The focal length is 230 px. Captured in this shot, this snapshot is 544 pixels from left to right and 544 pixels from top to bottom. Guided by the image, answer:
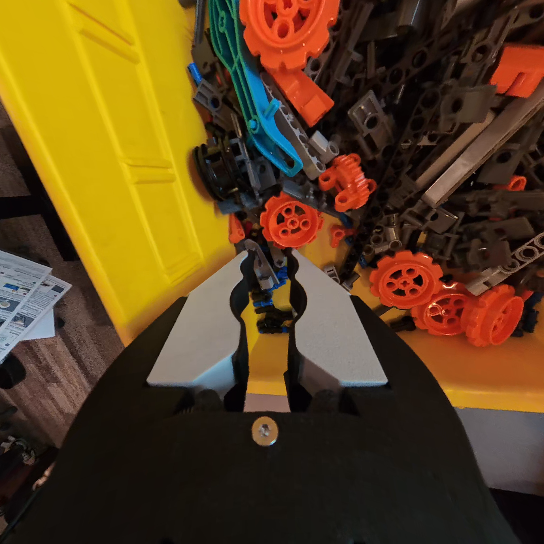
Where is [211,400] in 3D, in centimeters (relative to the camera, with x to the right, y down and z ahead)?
(-1.6, 3.3, 5.9)

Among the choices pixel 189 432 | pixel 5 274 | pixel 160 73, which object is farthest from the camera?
pixel 5 274

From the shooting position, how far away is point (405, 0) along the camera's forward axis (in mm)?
85

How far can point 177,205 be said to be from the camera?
0.372ft

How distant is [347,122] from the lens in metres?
0.111

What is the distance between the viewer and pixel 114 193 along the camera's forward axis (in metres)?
0.084

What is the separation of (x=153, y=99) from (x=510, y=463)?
36.6cm

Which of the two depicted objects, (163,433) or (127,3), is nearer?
(163,433)

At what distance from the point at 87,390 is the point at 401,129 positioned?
2.264m

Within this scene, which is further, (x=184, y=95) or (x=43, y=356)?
(x=43, y=356)

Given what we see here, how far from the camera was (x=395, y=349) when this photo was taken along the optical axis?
0.238ft

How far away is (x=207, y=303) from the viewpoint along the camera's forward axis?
91 millimetres

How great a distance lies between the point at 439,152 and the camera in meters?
0.111

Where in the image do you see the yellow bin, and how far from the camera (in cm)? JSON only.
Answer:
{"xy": [118, 176], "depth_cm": 8.5}

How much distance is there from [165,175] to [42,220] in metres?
1.491

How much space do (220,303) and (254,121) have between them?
0.085 metres

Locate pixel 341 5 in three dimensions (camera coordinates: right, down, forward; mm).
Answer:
(30, -116, 100)

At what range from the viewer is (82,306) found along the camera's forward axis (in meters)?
1.304
